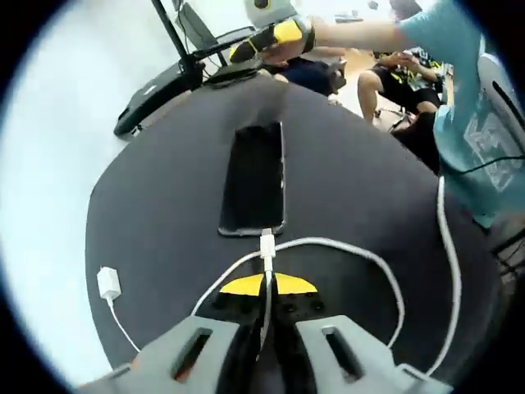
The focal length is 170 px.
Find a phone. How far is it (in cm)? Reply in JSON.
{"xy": [252, 209], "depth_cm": 18.7}
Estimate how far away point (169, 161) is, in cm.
28.4
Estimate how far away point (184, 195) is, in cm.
23.0
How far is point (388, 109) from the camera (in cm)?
113.9
